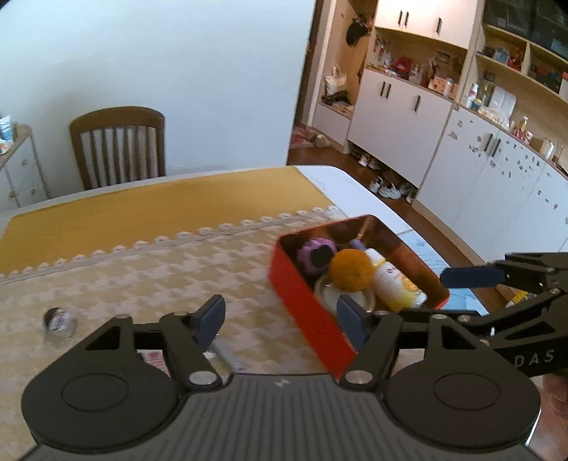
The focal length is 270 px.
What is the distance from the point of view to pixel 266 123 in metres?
1.246

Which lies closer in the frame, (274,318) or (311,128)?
(274,318)

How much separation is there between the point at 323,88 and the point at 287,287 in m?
3.034

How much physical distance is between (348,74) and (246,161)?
2151 mm

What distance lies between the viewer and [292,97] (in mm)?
1210

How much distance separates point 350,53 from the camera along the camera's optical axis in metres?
2.434

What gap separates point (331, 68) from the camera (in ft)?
8.382

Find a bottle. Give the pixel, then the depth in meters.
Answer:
(394,280), 0.314 meters

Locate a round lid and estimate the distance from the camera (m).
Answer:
[328, 296], 0.311 m

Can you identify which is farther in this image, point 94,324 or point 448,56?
point 448,56

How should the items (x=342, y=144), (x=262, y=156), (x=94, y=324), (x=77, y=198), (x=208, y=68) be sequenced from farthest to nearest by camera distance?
1. (x=342, y=144)
2. (x=262, y=156)
3. (x=208, y=68)
4. (x=77, y=198)
5. (x=94, y=324)

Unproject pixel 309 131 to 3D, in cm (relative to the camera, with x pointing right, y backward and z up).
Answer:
(31.7, -287.7, 120.2)

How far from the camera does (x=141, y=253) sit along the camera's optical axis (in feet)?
1.142

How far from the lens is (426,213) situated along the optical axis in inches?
76.93

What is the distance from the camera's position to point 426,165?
1.846m

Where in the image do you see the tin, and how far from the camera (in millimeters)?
(312,312), 270 millimeters

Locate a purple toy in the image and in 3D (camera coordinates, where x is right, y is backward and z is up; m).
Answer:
[314, 254], at (0.041, -0.330, -0.022)

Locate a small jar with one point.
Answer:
(59, 321)

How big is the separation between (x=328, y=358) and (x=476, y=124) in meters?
1.937

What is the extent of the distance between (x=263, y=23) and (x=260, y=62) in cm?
19.9

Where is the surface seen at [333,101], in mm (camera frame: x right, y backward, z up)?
(596, -2726, 1540)

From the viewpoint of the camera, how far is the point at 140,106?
31.96 inches

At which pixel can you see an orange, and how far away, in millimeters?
(350, 271), 296 millimeters
